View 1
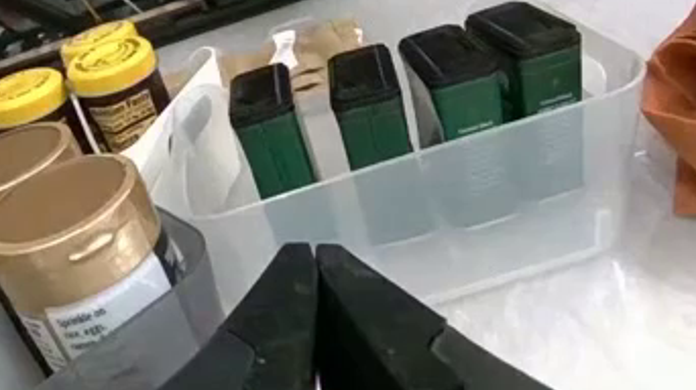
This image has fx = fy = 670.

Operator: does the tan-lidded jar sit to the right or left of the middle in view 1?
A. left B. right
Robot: A
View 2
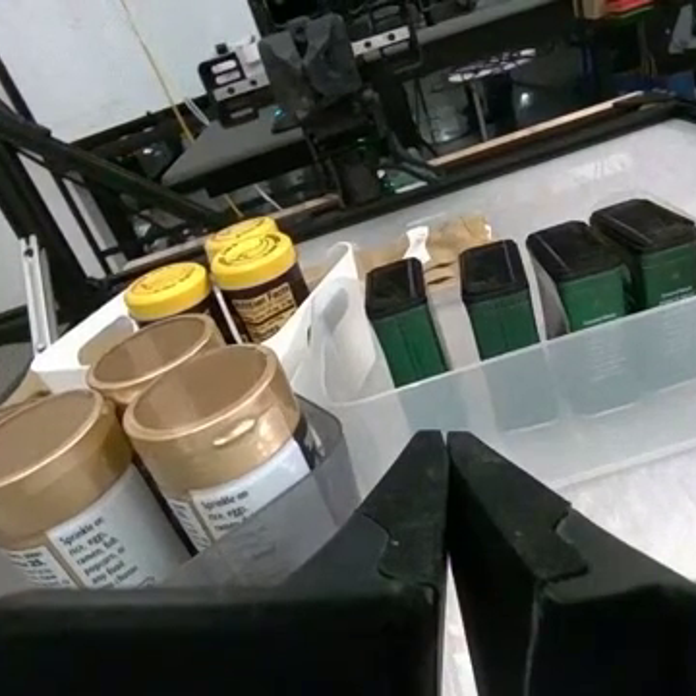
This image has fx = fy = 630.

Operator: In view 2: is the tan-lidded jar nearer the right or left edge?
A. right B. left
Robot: B
